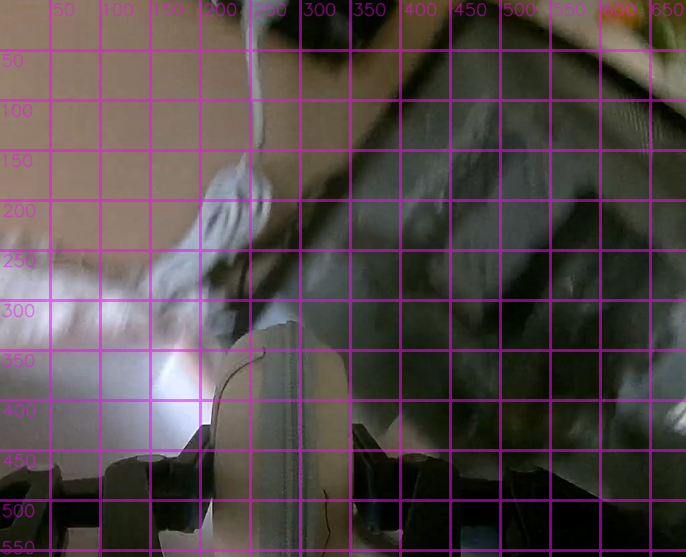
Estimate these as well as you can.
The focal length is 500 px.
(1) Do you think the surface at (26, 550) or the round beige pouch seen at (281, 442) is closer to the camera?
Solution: surface at (26, 550)
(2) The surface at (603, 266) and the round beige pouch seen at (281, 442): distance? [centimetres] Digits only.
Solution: 26.2
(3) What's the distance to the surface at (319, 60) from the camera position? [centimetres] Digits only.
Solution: 38.8
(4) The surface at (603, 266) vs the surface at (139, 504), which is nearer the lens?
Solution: surface at (139, 504)
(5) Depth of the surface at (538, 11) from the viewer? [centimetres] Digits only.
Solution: 51.1
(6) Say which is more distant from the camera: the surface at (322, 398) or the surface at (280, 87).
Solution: surface at (280, 87)
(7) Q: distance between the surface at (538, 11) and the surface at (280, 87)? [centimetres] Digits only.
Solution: 35.8
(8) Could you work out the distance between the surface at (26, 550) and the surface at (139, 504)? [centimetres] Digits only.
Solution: 2.4
